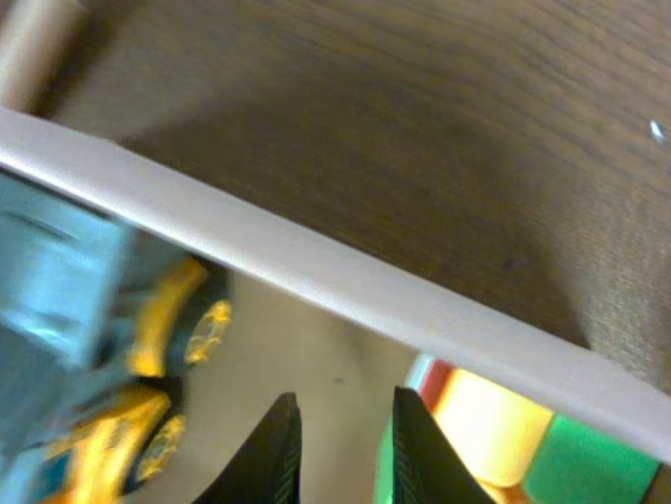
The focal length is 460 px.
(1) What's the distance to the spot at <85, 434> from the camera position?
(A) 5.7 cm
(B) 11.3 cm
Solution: B
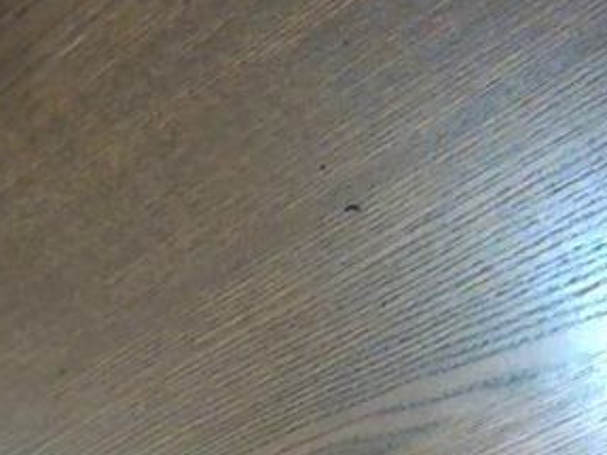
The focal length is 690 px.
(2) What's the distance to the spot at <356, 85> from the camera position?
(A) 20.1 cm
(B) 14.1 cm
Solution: A
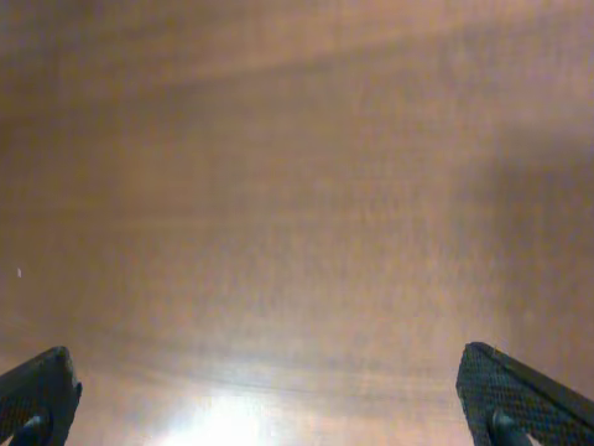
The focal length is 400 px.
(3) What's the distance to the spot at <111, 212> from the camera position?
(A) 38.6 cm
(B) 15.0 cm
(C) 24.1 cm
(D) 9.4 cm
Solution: A
